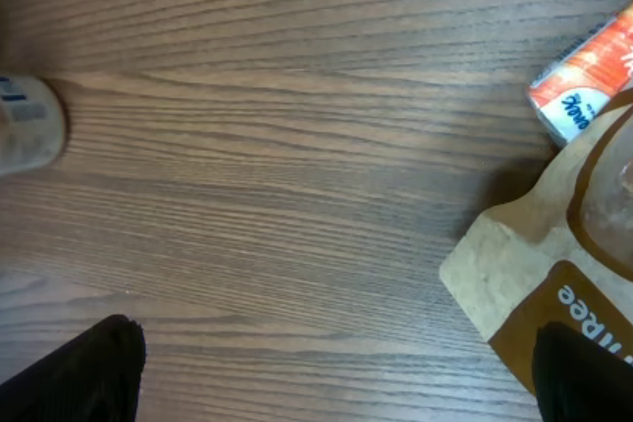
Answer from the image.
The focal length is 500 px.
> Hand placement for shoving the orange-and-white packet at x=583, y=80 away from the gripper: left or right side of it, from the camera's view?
Left.
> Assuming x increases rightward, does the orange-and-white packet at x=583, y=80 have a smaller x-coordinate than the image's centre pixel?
No.
